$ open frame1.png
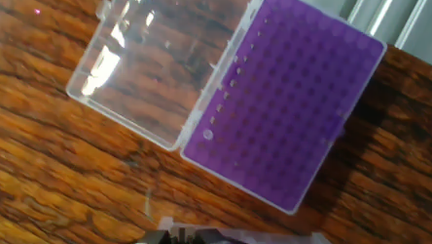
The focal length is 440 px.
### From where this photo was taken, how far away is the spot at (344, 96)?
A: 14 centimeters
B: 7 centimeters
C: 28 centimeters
C

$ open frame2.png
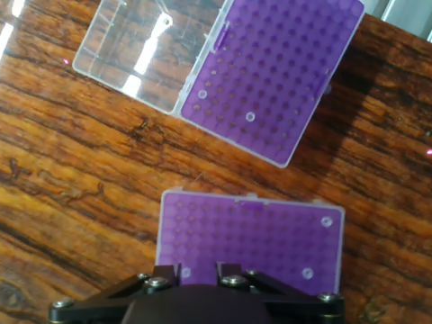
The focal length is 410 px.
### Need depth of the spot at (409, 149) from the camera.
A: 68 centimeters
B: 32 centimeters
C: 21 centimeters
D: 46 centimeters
B

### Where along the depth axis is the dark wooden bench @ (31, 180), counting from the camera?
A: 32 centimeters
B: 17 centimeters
A

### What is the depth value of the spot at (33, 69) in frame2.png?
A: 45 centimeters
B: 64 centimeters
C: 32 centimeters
C

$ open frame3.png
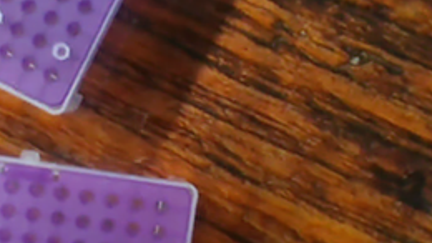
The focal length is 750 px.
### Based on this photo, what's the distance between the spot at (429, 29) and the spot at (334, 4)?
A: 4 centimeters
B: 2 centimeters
A

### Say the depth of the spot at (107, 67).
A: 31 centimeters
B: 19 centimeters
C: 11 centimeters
A

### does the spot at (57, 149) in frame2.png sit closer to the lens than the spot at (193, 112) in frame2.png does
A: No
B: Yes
A

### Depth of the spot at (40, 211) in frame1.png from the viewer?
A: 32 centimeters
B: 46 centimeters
A

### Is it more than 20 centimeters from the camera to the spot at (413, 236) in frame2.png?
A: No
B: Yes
B

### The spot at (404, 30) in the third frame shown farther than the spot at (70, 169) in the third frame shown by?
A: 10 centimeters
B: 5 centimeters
B

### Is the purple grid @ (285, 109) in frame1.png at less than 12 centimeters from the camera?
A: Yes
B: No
B

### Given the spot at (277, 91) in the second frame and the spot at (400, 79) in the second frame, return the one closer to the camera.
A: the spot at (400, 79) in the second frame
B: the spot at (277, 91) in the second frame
B

